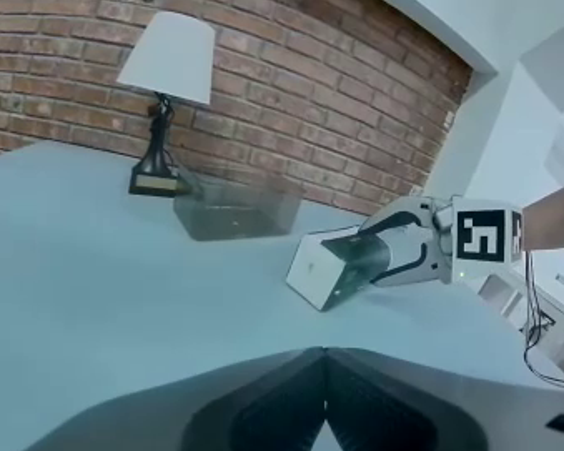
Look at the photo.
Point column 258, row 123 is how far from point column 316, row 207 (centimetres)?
Approximately 30.8 cm.
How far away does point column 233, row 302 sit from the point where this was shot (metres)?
0.301 m.
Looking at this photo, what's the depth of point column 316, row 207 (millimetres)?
Looks like 786 mm.
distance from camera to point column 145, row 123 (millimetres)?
The depth is 665 mm.
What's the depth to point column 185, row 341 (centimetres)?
Approximately 23.0 cm.
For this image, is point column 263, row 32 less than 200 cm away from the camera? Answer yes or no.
Yes
